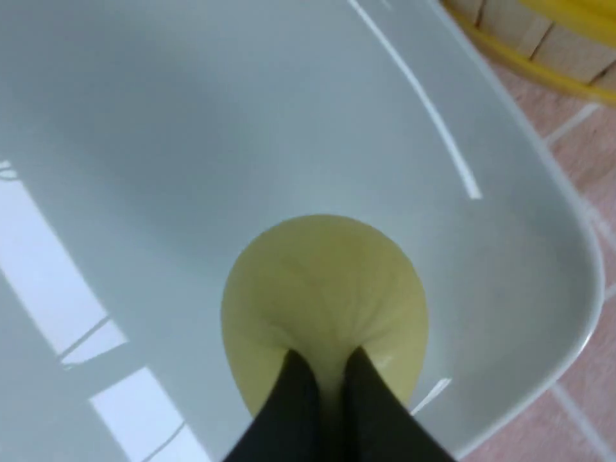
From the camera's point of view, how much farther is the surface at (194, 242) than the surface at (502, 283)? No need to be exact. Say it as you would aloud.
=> One inch
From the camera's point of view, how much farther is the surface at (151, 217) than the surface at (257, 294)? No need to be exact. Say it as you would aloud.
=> Four inches
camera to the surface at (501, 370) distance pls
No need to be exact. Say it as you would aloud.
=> Seven inches
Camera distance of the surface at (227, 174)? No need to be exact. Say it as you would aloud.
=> Eight inches
